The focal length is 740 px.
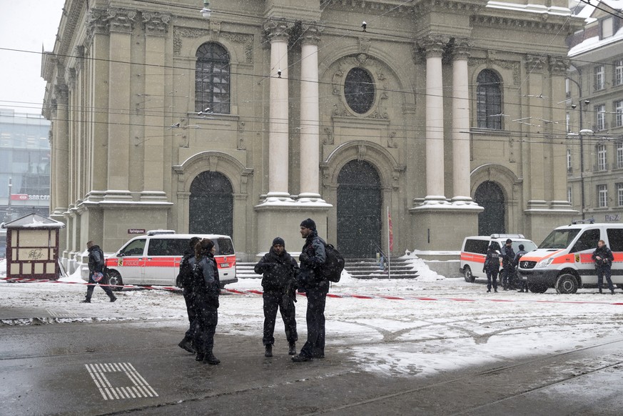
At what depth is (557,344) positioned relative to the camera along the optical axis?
11.0 m

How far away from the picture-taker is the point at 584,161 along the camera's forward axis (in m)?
57.6

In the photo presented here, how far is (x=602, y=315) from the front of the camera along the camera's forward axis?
15.2 m

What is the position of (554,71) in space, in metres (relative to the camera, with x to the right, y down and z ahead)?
(11.73, -6.61, 35.56)

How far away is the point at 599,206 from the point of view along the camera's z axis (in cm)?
5488

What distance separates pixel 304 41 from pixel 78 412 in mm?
24998

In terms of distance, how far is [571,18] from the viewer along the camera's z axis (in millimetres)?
34688

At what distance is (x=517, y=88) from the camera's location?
35.1 m

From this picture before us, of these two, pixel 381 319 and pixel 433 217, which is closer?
pixel 381 319

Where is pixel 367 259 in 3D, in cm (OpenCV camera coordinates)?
(248, 228, 3238)

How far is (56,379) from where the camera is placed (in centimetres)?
821

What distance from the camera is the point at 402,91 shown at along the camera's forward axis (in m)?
33.2

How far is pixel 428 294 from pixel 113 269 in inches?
393

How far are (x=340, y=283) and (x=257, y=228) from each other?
183 inches

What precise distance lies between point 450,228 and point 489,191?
4.28 metres

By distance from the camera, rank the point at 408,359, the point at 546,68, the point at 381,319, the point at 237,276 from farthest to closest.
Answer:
the point at 546,68 → the point at 237,276 → the point at 381,319 → the point at 408,359

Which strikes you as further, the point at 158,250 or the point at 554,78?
the point at 554,78

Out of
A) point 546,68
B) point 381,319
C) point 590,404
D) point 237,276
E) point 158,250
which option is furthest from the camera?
point 546,68

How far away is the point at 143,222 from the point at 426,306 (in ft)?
47.8

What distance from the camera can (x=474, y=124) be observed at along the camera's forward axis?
34031 millimetres

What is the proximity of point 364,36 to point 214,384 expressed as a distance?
1035 inches

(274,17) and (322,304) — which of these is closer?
(322,304)

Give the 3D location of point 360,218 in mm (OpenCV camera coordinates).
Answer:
(2175, 464, 32969)
